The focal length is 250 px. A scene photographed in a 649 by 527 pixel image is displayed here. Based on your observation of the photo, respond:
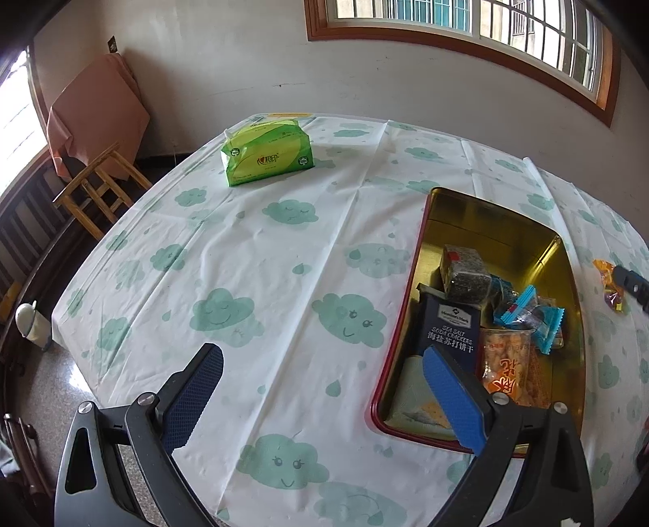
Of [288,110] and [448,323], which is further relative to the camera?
[288,110]

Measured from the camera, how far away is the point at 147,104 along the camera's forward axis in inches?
51.94

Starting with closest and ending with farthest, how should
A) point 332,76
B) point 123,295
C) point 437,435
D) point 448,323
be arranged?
1. point 437,435
2. point 448,323
3. point 123,295
4. point 332,76

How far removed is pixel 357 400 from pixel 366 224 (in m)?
0.185

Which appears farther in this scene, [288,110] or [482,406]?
[288,110]

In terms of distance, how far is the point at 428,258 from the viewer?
24.0 cm

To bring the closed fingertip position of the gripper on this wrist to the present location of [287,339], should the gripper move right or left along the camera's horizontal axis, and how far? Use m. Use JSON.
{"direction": "left", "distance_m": 0.029}

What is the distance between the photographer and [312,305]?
0.722ft

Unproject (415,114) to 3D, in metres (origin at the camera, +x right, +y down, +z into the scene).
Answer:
(0.425, -0.744, 0.920)

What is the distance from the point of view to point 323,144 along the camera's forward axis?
41.0cm

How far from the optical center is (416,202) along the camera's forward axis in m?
0.295

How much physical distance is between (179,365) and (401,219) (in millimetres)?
281

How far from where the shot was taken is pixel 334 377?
18.1cm

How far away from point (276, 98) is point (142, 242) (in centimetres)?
121.7

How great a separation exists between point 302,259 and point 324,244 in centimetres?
2.9

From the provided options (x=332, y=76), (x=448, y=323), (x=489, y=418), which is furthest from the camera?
(x=332, y=76)

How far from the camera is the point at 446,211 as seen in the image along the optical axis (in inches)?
9.72

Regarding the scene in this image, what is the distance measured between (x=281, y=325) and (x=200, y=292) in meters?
0.098

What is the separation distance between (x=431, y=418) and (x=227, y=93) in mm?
1692

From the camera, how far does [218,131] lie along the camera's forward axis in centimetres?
138.1

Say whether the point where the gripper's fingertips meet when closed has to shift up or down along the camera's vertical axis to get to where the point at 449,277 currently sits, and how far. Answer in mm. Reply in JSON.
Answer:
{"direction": "up", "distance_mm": 34}

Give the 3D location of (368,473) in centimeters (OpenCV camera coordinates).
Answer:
(3.2, 13.9, 13.4)

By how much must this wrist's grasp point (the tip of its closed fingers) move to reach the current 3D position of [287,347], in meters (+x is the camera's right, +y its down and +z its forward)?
(-0.028, 0.024, 0.067)

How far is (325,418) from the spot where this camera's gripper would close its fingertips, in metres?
0.077

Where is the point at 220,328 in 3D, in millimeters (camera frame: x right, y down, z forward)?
(-93, 49, 211)

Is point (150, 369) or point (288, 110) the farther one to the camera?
point (288, 110)

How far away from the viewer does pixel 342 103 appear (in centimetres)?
101.7
